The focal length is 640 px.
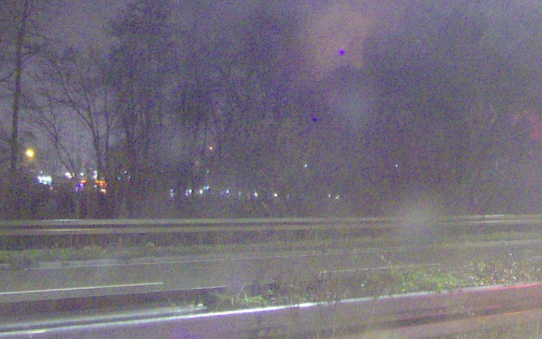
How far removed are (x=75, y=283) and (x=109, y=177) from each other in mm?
9179

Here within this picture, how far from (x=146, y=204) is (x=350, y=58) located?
1657 inches

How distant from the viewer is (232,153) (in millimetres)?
23055

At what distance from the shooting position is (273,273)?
4227mm

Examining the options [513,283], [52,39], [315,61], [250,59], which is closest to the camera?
[513,283]

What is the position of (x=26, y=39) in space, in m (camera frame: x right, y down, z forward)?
(-14.01, -7.14, 37.10)

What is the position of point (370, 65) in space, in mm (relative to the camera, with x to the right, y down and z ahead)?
(8559, -8623, 54783)

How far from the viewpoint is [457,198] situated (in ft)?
78.0

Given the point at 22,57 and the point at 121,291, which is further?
the point at 22,57

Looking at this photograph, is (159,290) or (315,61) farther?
(315,61)

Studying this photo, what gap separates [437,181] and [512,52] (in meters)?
5.39

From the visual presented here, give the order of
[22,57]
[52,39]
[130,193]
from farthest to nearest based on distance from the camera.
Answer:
[52,39], [22,57], [130,193]

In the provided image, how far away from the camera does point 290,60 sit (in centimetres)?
4322

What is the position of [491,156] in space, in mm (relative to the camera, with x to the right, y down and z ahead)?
(9063, -517, 25977)

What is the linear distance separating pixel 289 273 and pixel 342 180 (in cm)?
1932

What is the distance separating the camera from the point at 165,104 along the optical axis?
132 ft

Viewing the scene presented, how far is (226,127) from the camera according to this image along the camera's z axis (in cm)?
2348

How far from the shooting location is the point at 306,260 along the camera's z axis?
403 centimetres

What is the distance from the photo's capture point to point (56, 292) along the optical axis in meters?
8.24

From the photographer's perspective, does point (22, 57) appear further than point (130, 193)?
Yes

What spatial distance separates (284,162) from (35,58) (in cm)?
2187

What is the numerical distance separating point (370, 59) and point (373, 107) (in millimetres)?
4302

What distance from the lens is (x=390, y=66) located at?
180 ft
